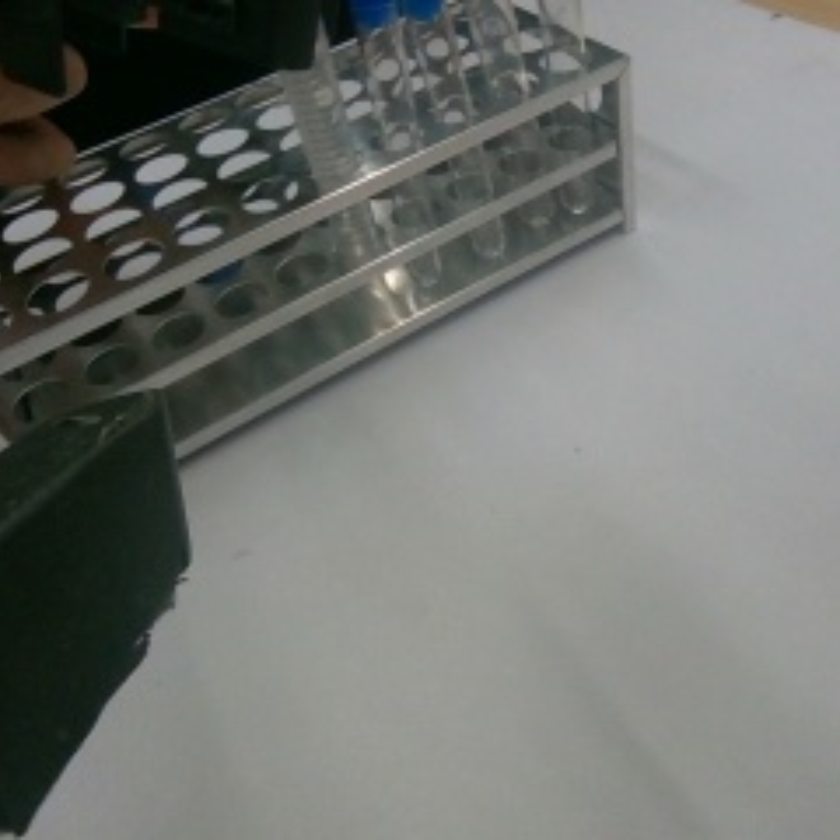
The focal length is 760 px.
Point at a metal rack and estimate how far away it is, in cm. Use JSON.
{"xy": [155, 271], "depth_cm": 22.4}
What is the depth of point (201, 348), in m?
0.246
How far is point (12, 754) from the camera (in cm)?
6.1
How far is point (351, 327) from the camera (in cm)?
27.9
